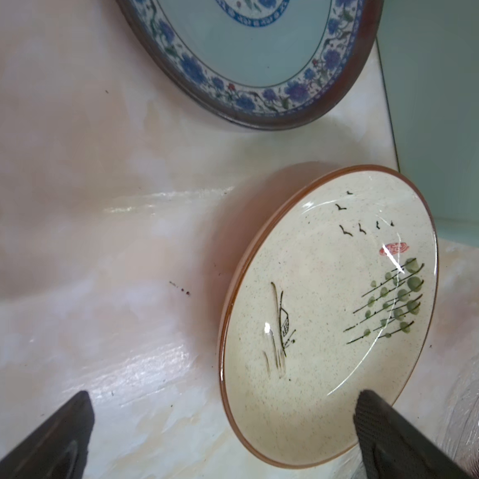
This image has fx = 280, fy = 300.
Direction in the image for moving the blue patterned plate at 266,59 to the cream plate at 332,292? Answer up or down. down
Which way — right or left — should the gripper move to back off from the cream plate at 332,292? left
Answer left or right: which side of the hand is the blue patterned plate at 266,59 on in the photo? right
